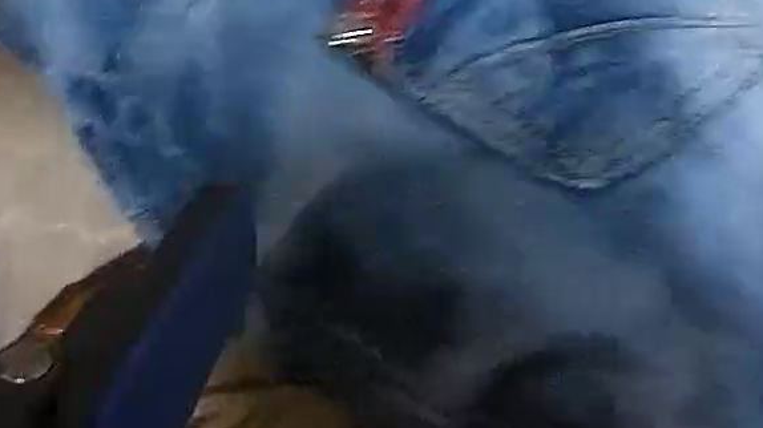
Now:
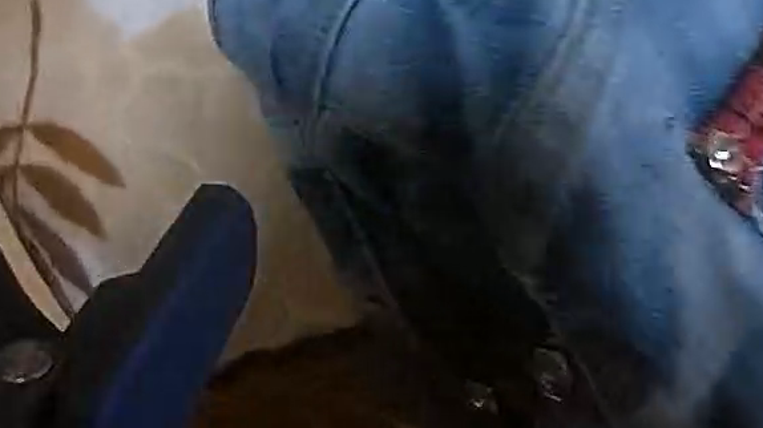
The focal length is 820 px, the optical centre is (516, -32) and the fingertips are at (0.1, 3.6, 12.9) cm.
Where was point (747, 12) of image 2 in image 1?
out of view
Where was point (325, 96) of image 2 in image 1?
[43, 54]
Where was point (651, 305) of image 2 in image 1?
[282, 165]
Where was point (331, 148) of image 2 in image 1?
[74, 99]
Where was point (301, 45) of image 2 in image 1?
[18, 20]
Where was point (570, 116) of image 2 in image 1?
[197, 25]
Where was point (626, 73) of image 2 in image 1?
out of view
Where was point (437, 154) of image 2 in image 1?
[120, 78]
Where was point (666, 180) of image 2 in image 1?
[293, 62]
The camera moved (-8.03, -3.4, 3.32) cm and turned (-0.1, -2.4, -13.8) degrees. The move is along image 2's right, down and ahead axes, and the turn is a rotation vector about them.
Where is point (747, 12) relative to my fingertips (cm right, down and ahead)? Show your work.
In image 1: out of view, so can't triangulate
Depth ≈ 19.5 cm
Right of the camera ≈ 5.7 cm
Down from the camera ≈ 1.1 cm
From the fingertips = (right, down, depth) − fingertips = (5.7, 1.1, 19.5) − (0.1, 3.6, 12.9) = (5.6, -2.5, 6.6) cm
Between the fingers? no
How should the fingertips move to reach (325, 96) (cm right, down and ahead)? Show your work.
In image 1: (43, 54)
Lens distortion: too large to triangulate
Depth ≈ 16.3 cm
Right of the camera = (x − centre x) × depth / focal length = (325 − 516) × 16.3 / 820 = -3.8 cm
Down from the camera = (y − centre y) × depth / focal length = (96 − (-32)) × 16.3 / 820 = 2.5 cm
From the fingertips = (right, down, depth) − fingertips = (-3.8, 2.5, 16.3) − (0.1, 3.6, 12.9) = (-3.9, -1.1, 3.4) cm
Between the fingers? no
